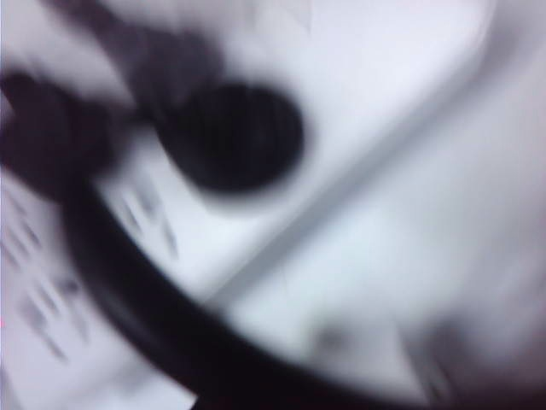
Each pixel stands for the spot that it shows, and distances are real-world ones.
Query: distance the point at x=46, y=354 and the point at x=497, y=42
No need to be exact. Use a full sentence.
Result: The segment joining the point at x=46, y=354 and the point at x=497, y=42 has a length of 17 cm.
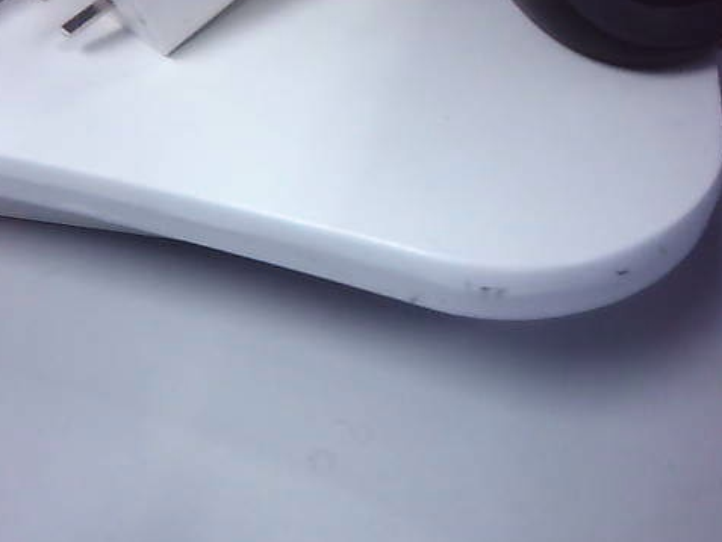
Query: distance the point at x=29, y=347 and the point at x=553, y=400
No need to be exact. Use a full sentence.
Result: The segment joining the point at x=29, y=347 and the point at x=553, y=400 has a length of 15 cm.
